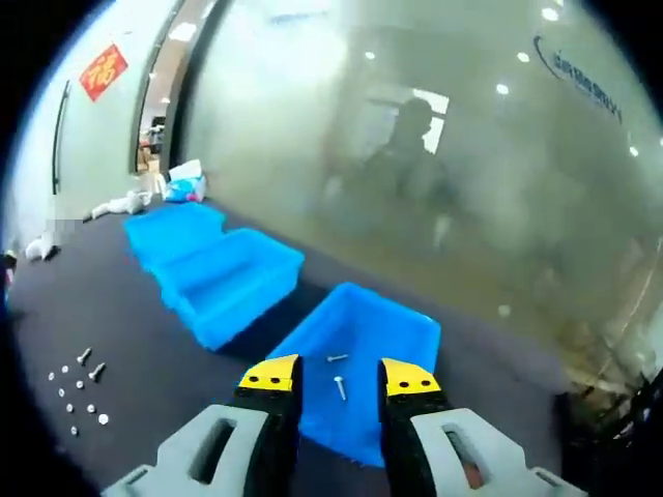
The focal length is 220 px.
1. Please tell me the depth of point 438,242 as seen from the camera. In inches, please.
Roughly 13.2 inches from the viewpoint.
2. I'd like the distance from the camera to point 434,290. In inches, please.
14.3 inches or so.
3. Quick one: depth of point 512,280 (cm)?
28.9 centimeters from the camera.
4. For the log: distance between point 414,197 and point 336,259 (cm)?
I'd say 18.1 centimeters.
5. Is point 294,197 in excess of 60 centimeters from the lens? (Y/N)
N
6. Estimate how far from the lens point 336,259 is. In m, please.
I'd say 0.410 meters.
